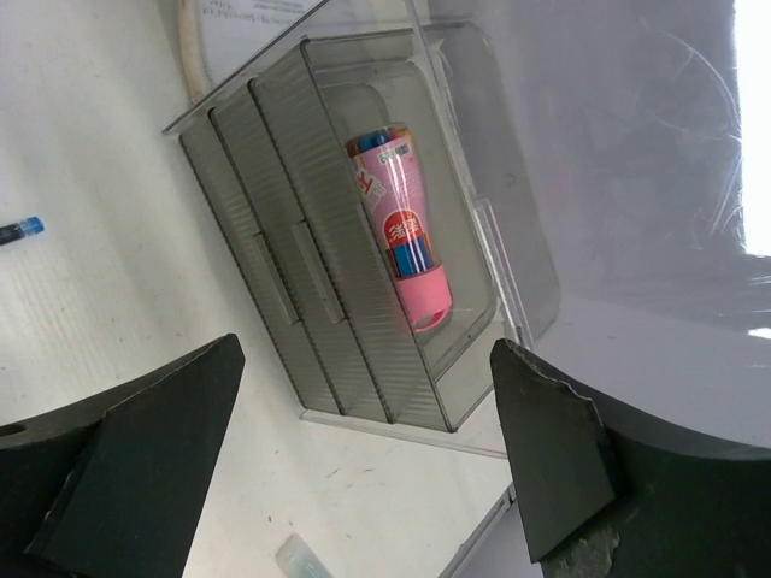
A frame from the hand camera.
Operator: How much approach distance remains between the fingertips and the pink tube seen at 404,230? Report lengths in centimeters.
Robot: 13.6 centimeters
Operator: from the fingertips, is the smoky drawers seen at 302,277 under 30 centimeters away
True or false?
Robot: true
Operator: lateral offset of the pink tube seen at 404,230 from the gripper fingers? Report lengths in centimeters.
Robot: 1.7 centimeters right
